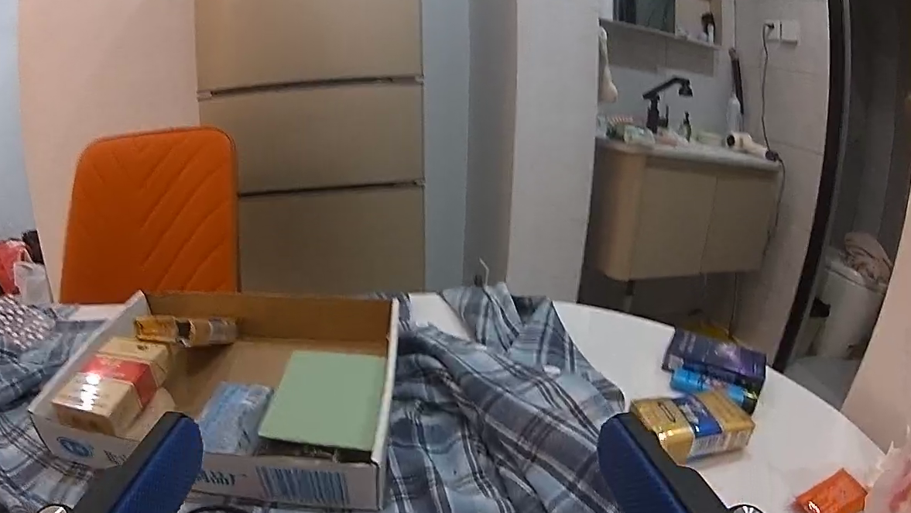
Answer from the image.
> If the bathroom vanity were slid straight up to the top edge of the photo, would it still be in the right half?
yes
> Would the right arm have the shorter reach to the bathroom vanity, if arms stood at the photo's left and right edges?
yes
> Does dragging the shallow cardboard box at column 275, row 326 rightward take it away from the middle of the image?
no
